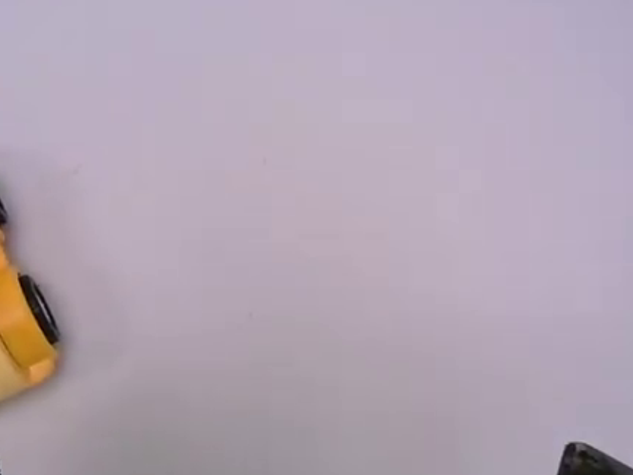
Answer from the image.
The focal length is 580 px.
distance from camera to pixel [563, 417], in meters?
0.255 meters
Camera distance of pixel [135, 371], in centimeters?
21.0 centimeters
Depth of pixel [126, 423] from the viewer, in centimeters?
20.5 centimeters
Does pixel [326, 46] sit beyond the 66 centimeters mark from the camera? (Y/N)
N
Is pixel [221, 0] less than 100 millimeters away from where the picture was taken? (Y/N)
N
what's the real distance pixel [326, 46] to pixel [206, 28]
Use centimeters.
5.5 centimeters
